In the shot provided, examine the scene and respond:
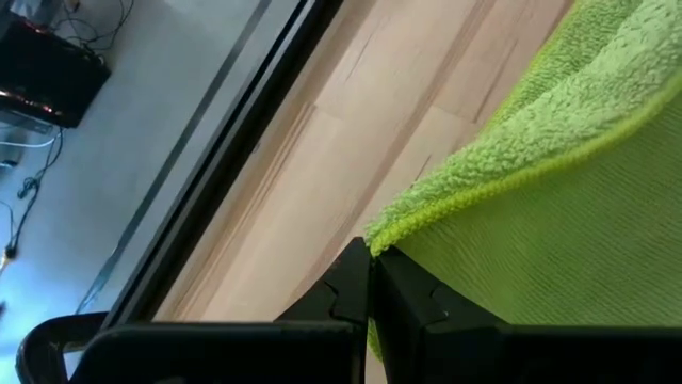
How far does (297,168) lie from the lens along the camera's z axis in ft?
0.69

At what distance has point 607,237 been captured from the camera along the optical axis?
0.12 metres

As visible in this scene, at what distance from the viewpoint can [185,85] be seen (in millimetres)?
1810

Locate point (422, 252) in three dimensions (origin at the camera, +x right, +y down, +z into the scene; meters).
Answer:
(0.026, 0.018, 0.112)

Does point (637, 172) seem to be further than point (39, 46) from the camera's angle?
No

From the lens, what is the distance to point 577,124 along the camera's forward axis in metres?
0.12

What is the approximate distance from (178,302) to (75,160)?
251.1 centimetres

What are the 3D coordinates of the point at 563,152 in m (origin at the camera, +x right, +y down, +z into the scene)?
(0.072, -0.014, 0.112)

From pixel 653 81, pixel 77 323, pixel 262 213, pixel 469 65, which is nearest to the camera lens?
pixel 653 81

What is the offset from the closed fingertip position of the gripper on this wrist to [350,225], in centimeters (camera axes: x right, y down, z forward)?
(-0.7, -0.3, 7.5)

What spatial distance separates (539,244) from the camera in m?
0.12

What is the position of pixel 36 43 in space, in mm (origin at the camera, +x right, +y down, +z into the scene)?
(-1786, -884, 1989)

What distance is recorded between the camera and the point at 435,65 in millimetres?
183

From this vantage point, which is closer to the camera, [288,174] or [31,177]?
[288,174]

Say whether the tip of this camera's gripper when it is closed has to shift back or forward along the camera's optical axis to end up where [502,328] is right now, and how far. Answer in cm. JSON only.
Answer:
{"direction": "back", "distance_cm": 7.2}

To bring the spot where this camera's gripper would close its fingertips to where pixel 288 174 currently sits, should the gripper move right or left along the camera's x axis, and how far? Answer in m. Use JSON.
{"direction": "left", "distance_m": 0.044}

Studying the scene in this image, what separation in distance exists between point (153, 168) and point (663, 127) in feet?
6.48

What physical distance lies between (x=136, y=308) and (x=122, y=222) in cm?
185.0

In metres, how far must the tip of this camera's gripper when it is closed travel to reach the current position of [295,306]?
0.05

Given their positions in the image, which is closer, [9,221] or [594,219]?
[594,219]

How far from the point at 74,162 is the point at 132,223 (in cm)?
82.5

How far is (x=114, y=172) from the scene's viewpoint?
6.287 feet

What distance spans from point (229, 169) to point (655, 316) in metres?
0.22

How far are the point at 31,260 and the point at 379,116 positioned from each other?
2762mm

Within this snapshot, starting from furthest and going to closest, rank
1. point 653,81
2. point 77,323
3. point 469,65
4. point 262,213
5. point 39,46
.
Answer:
1. point 39,46
2. point 77,323
3. point 262,213
4. point 469,65
5. point 653,81

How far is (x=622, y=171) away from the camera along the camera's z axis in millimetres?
121

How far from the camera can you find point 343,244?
0.604 ft
